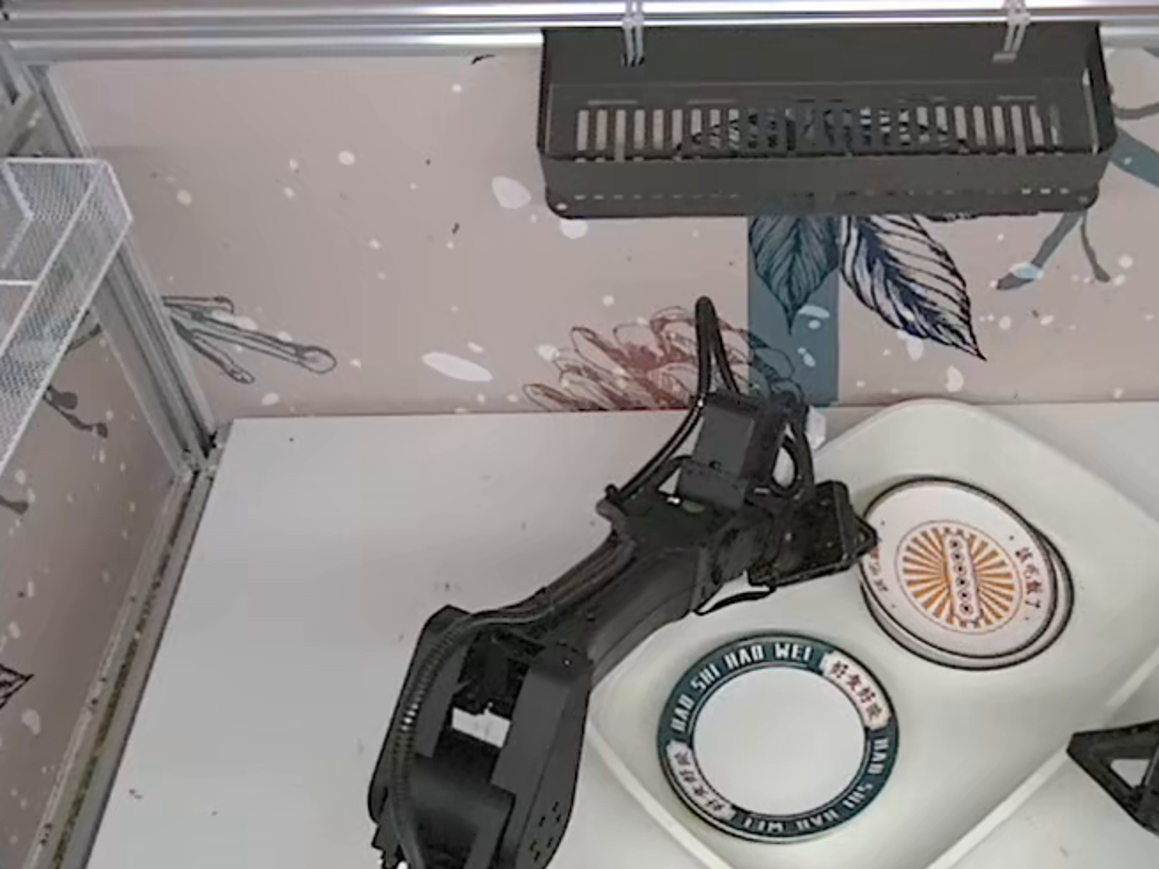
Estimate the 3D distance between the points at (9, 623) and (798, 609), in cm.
62.1
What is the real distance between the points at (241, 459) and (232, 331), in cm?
12.3
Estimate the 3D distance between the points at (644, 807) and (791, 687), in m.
0.18
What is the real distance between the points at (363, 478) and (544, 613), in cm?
58.9
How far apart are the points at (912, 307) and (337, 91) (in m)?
0.53
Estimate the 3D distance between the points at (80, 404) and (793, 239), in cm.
62.9
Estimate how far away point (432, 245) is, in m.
1.13
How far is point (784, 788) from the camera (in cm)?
95.4
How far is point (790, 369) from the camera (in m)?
1.24
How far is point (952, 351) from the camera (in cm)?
122.8
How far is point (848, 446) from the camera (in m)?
1.10
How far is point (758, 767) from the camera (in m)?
0.97
